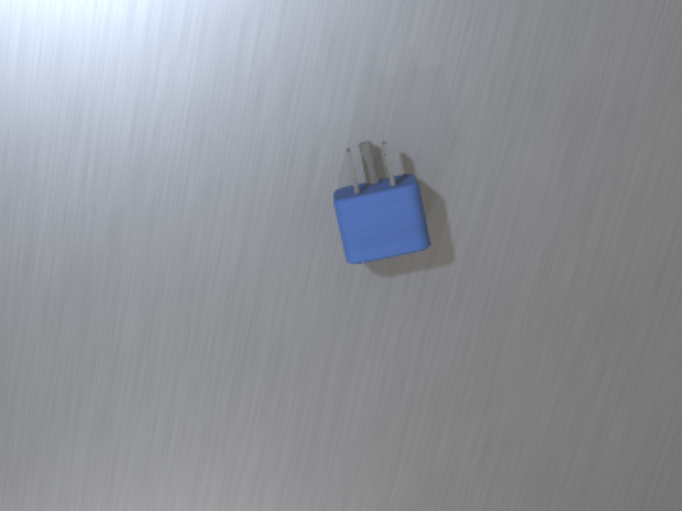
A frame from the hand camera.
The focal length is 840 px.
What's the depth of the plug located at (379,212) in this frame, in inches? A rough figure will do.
11
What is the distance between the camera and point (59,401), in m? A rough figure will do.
0.34
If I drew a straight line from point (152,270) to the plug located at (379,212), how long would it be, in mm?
94
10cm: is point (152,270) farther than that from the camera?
yes
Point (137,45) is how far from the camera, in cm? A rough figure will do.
30
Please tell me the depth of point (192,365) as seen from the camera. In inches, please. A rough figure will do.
13
